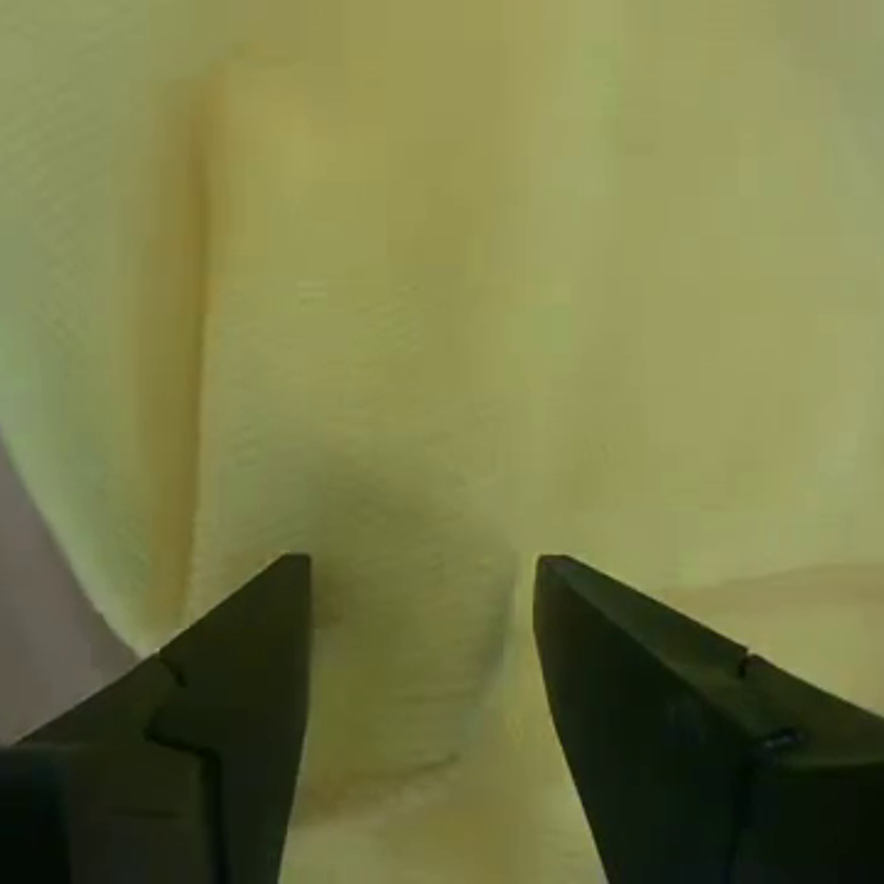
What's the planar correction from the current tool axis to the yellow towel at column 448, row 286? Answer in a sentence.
Before approaching the yellow towel, the arm must first move 0.5cm right and 3.5cm up.

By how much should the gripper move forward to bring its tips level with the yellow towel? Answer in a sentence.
The forward distance from the fingertips along the approach axis to the yellow towel is 3.4cm.

